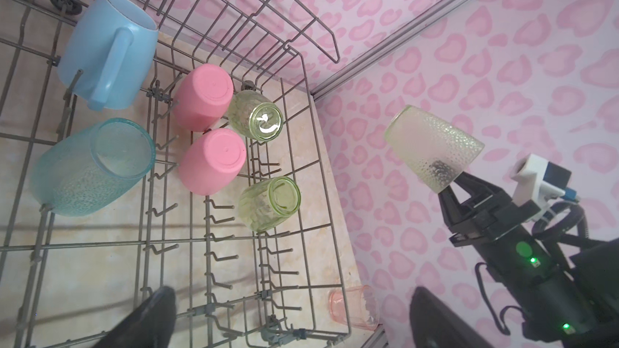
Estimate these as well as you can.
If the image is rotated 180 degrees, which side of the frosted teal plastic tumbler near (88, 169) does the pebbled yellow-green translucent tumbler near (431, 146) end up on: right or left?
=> left
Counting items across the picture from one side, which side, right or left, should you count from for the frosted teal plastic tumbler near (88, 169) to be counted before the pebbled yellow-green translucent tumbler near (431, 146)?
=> left
